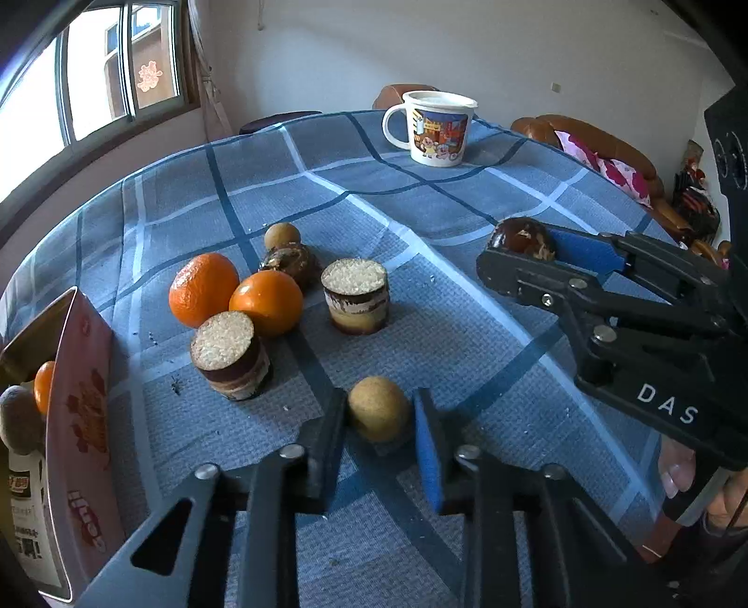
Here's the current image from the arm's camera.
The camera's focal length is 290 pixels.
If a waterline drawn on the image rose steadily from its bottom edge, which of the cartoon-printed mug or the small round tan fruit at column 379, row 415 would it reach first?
the small round tan fruit

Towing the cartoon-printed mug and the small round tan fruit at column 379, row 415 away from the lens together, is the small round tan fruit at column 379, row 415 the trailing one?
yes

